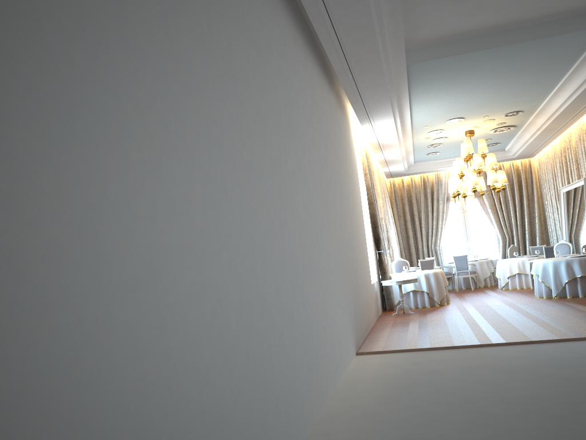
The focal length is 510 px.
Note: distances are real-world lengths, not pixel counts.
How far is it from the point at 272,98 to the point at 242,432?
109 inches

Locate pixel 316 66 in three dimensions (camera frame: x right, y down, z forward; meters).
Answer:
(0.34, -2.16, 7.16)

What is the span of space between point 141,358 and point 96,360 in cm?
28

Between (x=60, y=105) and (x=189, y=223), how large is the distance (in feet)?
3.12

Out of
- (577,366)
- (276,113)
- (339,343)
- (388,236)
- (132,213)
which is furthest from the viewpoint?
(388,236)

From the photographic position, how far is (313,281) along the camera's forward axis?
5.15 metres

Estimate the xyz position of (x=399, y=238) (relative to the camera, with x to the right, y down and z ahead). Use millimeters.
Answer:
(3786, 643, 18097)

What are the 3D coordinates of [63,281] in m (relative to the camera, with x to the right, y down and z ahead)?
(-0.72, 0.19, 1.58)

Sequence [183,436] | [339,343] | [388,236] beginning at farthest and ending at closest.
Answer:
[388,236]
[339,343]
[183,436]

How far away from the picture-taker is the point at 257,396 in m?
3.13

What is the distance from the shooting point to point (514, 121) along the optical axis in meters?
12.8

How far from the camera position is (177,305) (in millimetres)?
2287

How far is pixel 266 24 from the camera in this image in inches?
182

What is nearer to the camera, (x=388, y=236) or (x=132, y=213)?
(x=132, y=213)

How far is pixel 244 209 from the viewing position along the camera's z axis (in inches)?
132

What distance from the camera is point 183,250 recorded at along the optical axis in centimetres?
241

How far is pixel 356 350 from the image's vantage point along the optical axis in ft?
24.1

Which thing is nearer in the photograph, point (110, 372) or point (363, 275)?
point (110, 372)

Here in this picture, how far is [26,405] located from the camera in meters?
1.38

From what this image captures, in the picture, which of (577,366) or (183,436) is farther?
(577,366)

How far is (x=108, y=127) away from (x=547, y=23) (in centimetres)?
777

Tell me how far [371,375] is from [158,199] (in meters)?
4.44

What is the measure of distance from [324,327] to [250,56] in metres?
2.88
